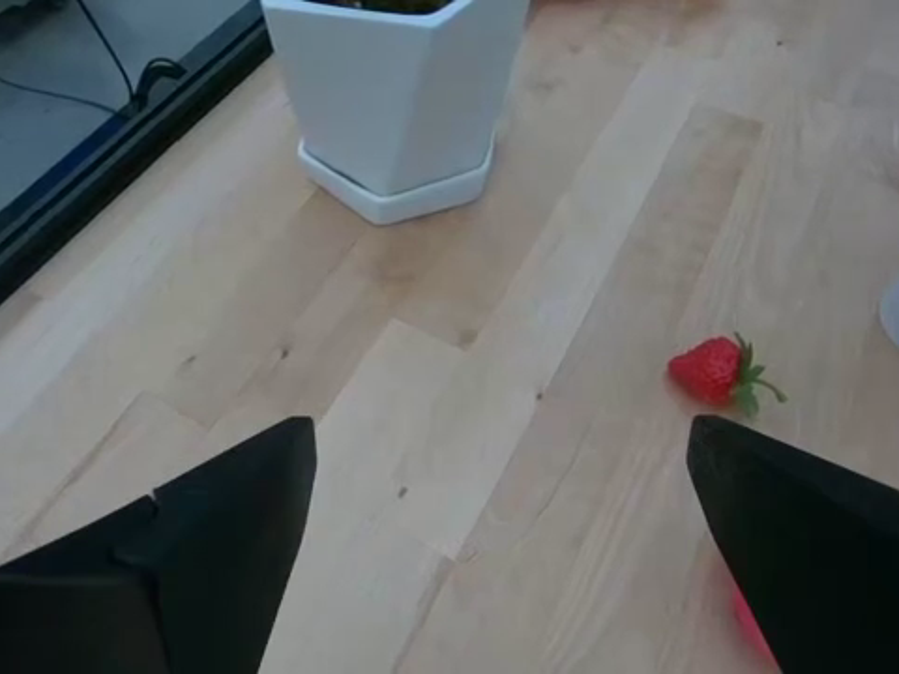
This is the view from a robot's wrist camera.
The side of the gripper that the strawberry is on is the right.
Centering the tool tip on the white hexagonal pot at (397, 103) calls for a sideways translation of 0.04 m to the left.
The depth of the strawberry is 0.30 m.
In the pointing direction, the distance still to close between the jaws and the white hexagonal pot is 0.22 m.
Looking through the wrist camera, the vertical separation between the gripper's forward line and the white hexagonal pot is 0.06 m up.
